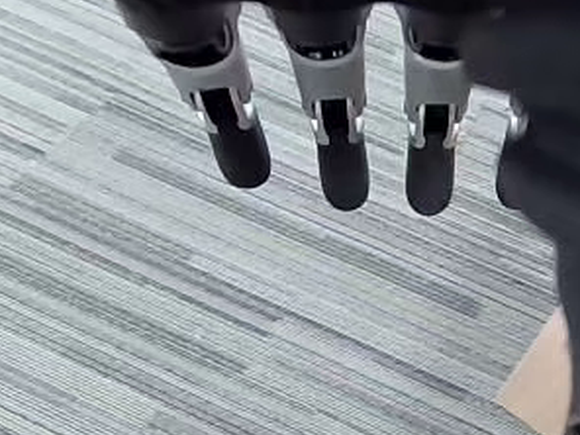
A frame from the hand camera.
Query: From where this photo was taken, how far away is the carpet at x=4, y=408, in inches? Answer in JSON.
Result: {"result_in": 24.6}
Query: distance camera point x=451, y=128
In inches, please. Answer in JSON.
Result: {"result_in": 6.1}
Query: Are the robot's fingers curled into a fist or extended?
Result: Extended
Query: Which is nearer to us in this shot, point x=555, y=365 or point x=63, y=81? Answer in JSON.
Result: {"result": "point x=555, y=365"}
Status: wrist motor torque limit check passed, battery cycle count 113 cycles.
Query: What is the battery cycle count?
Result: 113 cycles
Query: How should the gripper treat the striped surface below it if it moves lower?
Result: Lower the fingers slowly and avoid pressing or dragging the tips on it.
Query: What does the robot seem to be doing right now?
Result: It seems to be holding its empty hand over the floor, with no clear task under way.
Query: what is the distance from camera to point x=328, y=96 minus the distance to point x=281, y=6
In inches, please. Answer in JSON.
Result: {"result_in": 2.7}
